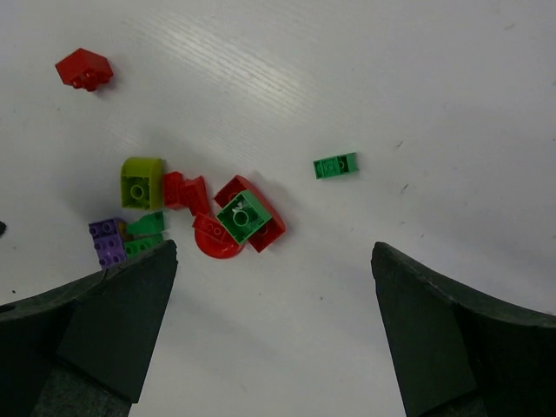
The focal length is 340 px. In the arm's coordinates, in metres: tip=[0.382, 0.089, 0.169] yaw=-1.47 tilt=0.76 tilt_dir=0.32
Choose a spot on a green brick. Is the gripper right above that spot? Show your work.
Green brick: at (342, 164)
Spot straight below the gripper: (317, 203)
Gap right in the picture ≈ 0.023 m
Gap up in the picture ≈ 0.035 m
Picture right, in the arm's axes = (cos(yaw), sin(yaw)) = (cos(-1.47), sin(-1.47)) = (0.101, -0.995)
Picture up, in the arm's axes = (-sin(yaw), cos(yaw)) = (0.995, 0.101)
Move = gap right × picture right + gap up × picture up = 0.023 × (0.101, -0.995) + 0.035 × (0.995, 0.101) = (0.037, -0.019) m
Goal = tip + move = (0.382, 0.089) + (0.037, -0.019) = (0.419, 0.070) m
Length of the move = √(0.037² + (-0.019)²) = 0.042 m
Lined up (within 0.02 m)? 0.042 ≥ 0.02, so no
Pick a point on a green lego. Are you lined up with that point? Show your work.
Green lego: at (244, 215)
Spot straight below the gripper: (317, 203)
Gap right in the picture ≈ -0.057 m
Gap up in the picture ≈ -0.007 m
Picture right, in the arm's axes = (cos(yaw), sin(yaw)) = (cos(-1.47), sin(-1.47)) = (0.101, -0.995)
Picture up, in the arm's axes = (-sin(yaw), cos(yaw)) = (0.995, 0.101)
Move = gap right × picture right + gap up × picture up = -0.057 × (0.101, -0.995) + (-0.007) × (0.995, 0.101) = (-0.013, 0.056) m
Goal = tip + move = (0.382, 0.089) + (-0.013, 0.056) = (0.369, 0.145) m
Length of the move = √((-0.013)² + 0.056²) = 0.057 m
Lined up (within 0.02 m)? 0.057 ≥ 0.02, so no
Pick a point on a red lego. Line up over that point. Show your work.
Red lego: at (85, 69)
Spot straight below the gripper: (317, 203)
Gap right in the picture ≈ -0.200 m
Gap up in the picture ≈ 0.118 m
Picture right, in the arm's axes = (cos(yaw), sin(yaw)) = (cos(-1.47), sin(-1.47)) = (0.101, -0.995)
Picture up, in the arm's axes = (-sin(yaw), cos(yaw)) = (0.995, 0.101)
Move = gap right × picture right + gap up × picture up = -0.200 × (0.101, -0.995) + 0.118 × (0.995, 0.101) = (0.097, 0.211) m
Goal = tip + move = (0.382, 0.089) + (0.097, 0.211) = (0.479, 0.300) m
Length of the move = √(0.097² + 0.211²) = 0.232 m
Lined up already (within 0.02 m)? 0.232 ≥ 0.02, so no
